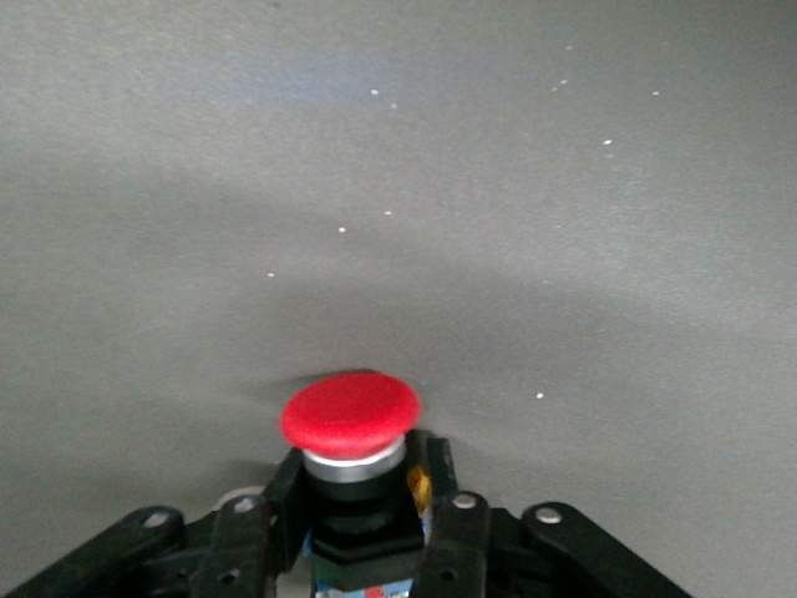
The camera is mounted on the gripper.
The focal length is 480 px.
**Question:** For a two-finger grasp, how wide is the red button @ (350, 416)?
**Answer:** I'd estimate 4.0 centimeters.

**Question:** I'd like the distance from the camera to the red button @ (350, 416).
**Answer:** 13.2 centimeters from the camera.

